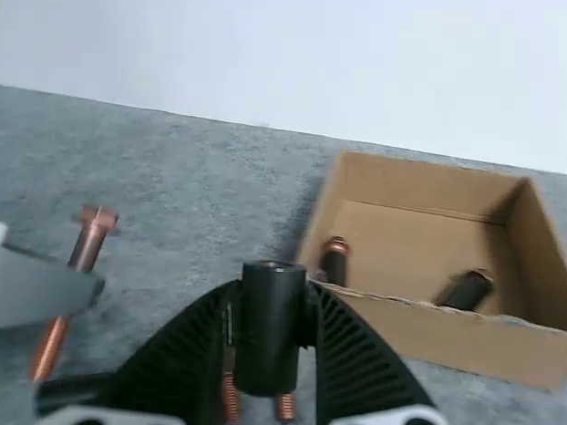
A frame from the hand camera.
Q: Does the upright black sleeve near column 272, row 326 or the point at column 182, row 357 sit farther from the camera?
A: the upright black sleeve near column 272, row 326
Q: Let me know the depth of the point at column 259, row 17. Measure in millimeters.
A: 430 millimeters
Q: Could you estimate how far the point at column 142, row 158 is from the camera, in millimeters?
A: 436 millimeters
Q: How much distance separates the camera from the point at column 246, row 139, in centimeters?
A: 47.7 centimeters
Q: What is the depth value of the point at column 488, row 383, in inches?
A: 9.1 inches
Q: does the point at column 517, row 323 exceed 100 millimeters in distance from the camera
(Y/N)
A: Y
